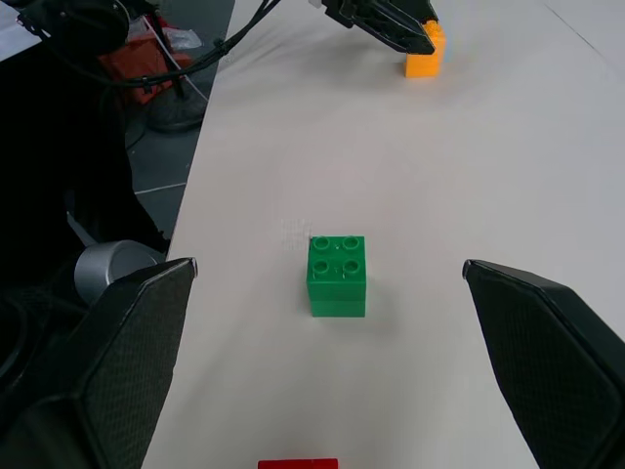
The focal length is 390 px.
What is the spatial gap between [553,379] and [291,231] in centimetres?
20.7

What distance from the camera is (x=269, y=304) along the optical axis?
22.8 cm

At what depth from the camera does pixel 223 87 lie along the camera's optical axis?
41.1cm

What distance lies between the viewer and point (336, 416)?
7.11 inches

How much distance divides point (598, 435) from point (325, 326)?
162 mm

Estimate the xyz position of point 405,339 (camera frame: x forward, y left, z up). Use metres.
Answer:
(0.204, -0.052, -0.056)

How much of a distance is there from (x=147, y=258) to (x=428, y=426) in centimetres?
35.1

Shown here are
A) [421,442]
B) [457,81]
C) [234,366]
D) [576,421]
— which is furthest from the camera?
[457,81]

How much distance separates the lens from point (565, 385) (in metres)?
0.06

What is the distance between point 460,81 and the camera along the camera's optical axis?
1.177ft

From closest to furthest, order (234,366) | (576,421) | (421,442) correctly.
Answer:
(576,421) → (421,442) → (234,366)

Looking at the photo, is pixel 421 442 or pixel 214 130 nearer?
pixel 421 442

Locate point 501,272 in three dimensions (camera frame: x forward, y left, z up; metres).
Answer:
(0.085, -0.043, -0.008)

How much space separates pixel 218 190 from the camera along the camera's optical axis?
1.000 feet

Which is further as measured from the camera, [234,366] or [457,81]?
[457,81]

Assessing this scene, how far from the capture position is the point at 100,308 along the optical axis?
6.7 cm

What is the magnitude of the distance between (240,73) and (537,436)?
16.90 inches

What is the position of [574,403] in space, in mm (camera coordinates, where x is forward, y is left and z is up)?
(62, -43, -27)

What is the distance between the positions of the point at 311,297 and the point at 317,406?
5.3 cm

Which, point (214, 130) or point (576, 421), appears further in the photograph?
point (214, 130)

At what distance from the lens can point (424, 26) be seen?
33.4 centimetres

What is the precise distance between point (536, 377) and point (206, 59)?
0.43m

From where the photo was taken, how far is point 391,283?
22.9 cm
